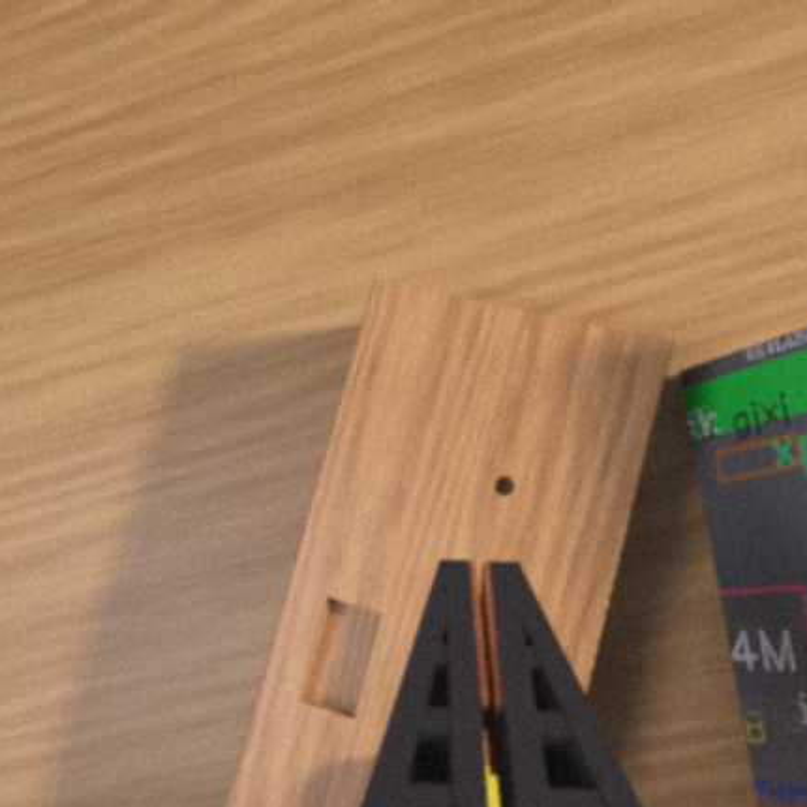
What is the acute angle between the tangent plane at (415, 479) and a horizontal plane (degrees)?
0
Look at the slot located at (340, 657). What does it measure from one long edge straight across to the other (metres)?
0.013
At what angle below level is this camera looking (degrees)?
76
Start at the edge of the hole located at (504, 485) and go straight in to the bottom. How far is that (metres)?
0.007
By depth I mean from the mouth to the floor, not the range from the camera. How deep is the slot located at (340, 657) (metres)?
0.005
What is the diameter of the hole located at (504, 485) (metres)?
0.005
